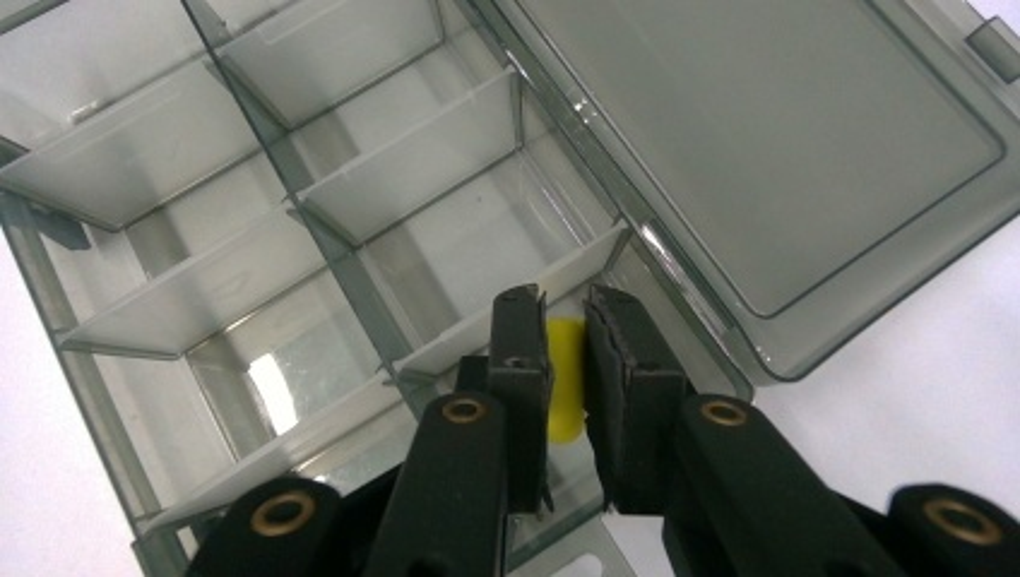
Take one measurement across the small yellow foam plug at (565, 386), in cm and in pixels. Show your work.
Actual size ≈ 2.2 cm
Edges: (565, 318), (565, 441)
Size in the image = 441 - 318 = 123 px
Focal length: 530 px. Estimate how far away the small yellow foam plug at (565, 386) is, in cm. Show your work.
Depth = focal length · actual size / size in the image = 530 · 2.2 / 123 = 9.5 cm
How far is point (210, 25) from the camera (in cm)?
14.7
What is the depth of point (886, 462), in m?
0.148
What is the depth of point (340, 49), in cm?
15.5
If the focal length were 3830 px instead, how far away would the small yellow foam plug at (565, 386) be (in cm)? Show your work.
Depth = focal length · actual size / size in the image = 3830 · 2.2 / 123 = 68.5 cm
